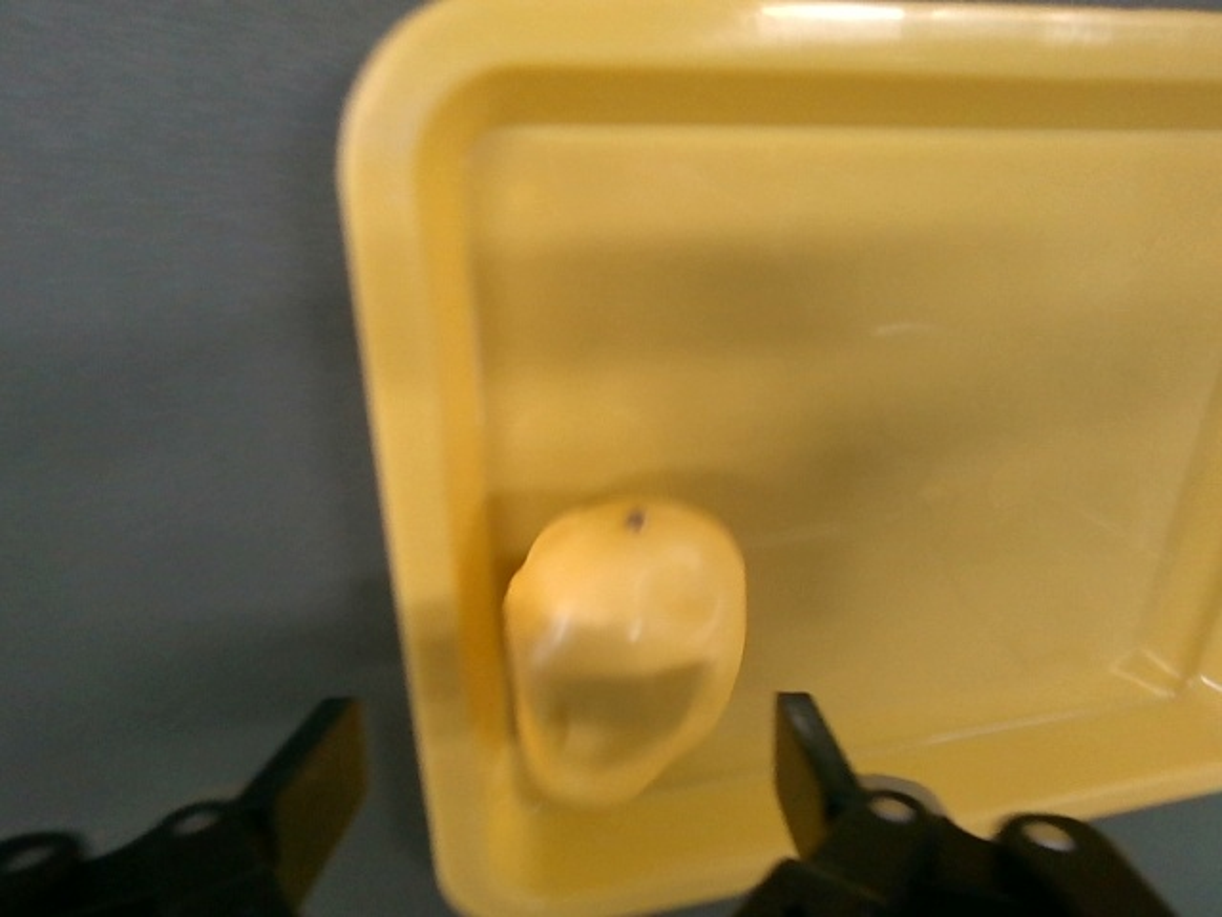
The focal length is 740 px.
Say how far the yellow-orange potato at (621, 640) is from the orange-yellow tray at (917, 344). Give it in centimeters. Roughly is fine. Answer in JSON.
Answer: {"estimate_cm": 12}
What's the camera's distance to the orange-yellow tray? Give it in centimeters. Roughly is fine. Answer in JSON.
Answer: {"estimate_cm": 22}
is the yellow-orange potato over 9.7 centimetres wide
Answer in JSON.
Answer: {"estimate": false}
